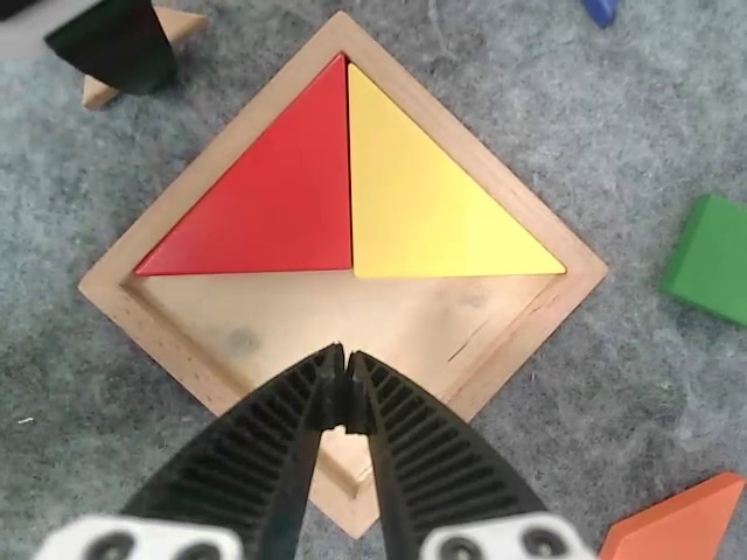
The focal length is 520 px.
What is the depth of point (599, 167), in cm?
18.1
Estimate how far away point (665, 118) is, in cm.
18.2
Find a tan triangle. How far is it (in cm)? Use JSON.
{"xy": [180, 23], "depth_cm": 16.6}
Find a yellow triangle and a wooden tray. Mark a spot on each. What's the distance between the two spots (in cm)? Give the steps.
Yellow triangle: pixel (426, 221), depth: about 17.0 cm
Wooden tray: pixel (227, 331), depth: about 17.5 cm
Offset in the image plane: about 7.5 cm
Depth offset = 17.5 - 17.0 = 0.5 cm
Total distance = sqrt(offset in the image plane^2 + depth offset^2) = sqrt(7.5^2 + 0.5^2) = 7.5 cm
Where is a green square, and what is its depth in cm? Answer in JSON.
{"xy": [706, 273], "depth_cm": 17.4}
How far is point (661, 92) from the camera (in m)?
0.182
